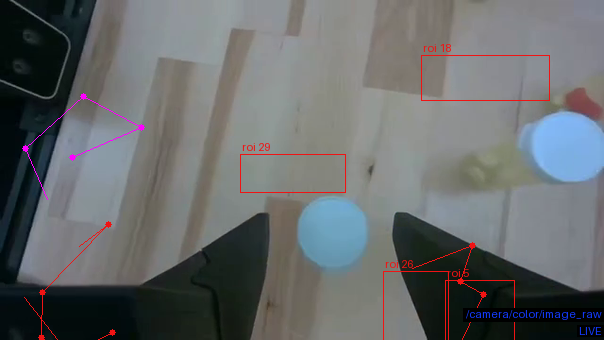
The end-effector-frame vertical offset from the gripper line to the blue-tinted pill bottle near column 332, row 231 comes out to 5mm down.
